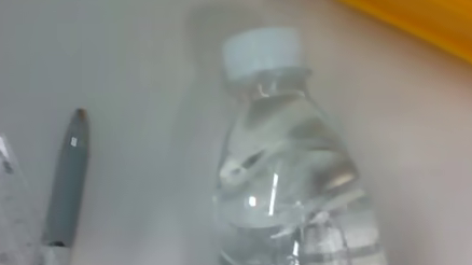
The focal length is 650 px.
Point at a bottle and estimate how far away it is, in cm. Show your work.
Pixel: (301, 255)
Edges: (215, 195), (358, 177)
Span in the image = sqrt((358 - 215)^2 + (195 - 177)^2) = 144 px
Real span: about 5.0 cm
Depth = focal length * real span / span in the image = 650 * 5.0 / 144 = 22.6 cm
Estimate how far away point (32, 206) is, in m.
0.27
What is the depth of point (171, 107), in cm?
27.6
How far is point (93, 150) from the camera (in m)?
0.27
